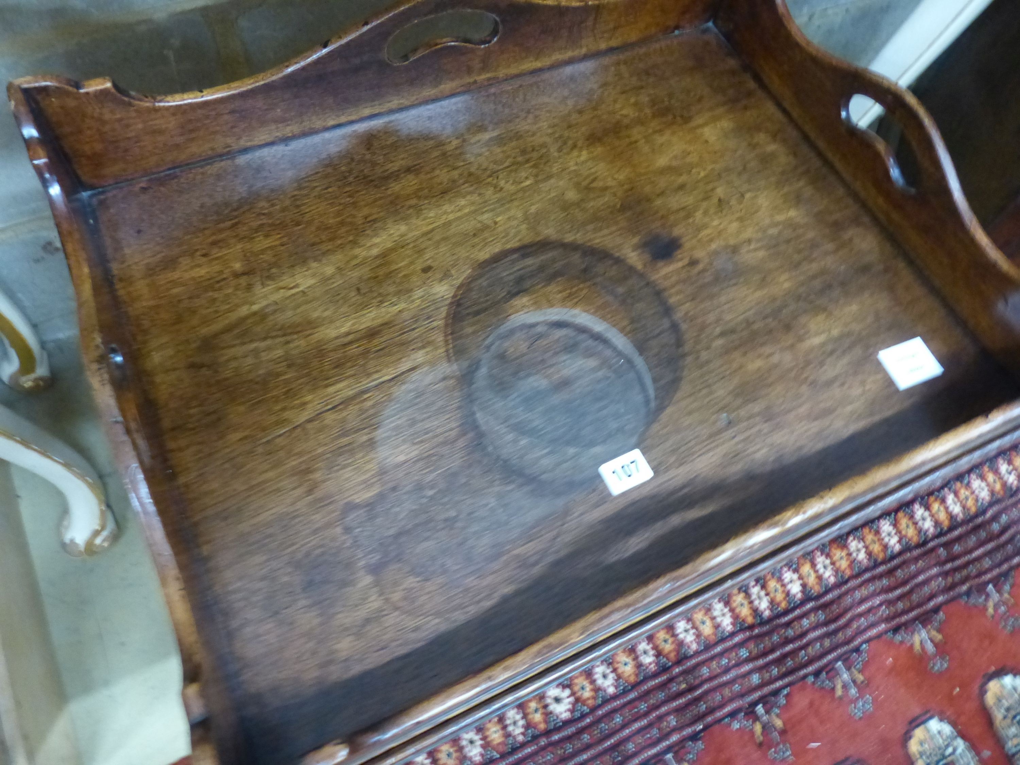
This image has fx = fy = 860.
The distance from the camera to the small rectangular sticker located at x=910, y=363 is 56 cm.
The estimated depth of the pierced handle cutout located at x=442, y=34 from the camera is 67 cm.
The spot at pixel x=348, y=500 lies at roughly 49 cm from the camera.
Seen from the camera, the spot at pixel x=621, y=100 lies at a depth of 62 cm.
The spot at pixel x=605, y=279 and the spot at pixel x=247, y=657 differ in depth, and the closer of them is the spot at pixel x=247, y=657.
The actual distance between the spot at pixel x=605, y=279 and the small rectangular sticker located at x=910, y=363 is close to 20 cm.
